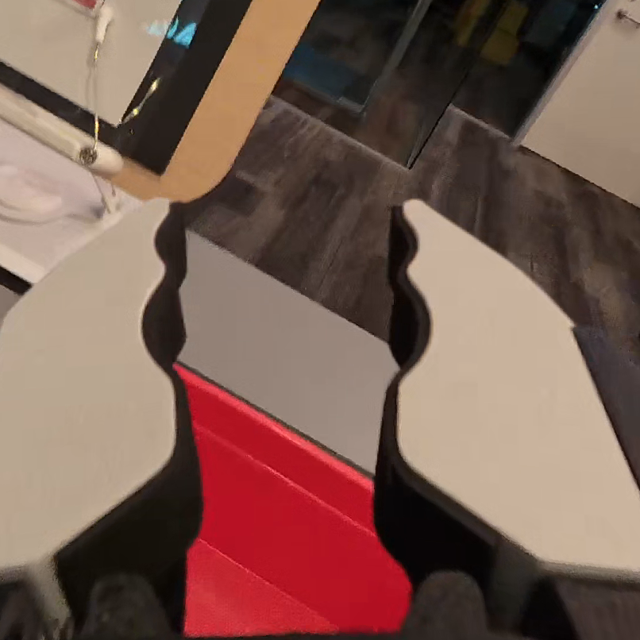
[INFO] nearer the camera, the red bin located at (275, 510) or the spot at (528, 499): the spot at (528, 499)
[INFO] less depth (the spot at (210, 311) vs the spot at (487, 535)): the spot at (487, 535)
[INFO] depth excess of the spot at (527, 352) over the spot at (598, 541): 2.2 cm
